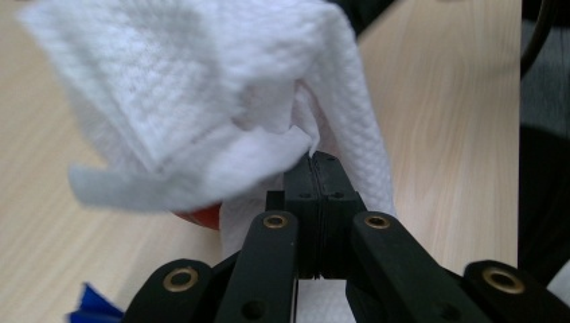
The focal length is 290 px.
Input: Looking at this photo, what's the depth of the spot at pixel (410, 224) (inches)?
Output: 7.7 in
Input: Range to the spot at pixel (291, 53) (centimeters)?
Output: 9.0 cm
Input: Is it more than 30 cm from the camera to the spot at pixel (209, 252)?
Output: No
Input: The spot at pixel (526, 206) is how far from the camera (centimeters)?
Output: 27.8 cm
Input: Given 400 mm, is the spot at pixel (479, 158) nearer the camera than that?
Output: Yes
